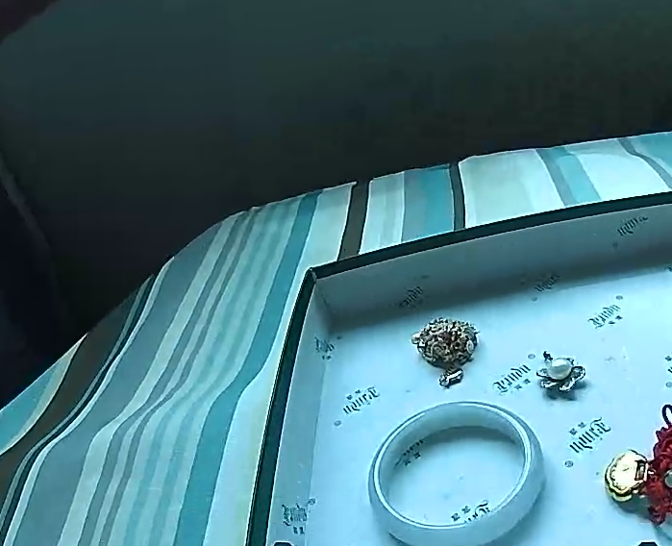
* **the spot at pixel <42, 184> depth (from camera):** 833 mm.
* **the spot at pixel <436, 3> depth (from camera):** 647 mm.
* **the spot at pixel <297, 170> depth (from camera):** 788 mm.
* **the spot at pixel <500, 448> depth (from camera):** 224 mm.
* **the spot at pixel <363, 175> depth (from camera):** 779 mm.
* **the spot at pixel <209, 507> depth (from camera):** 258 mm.
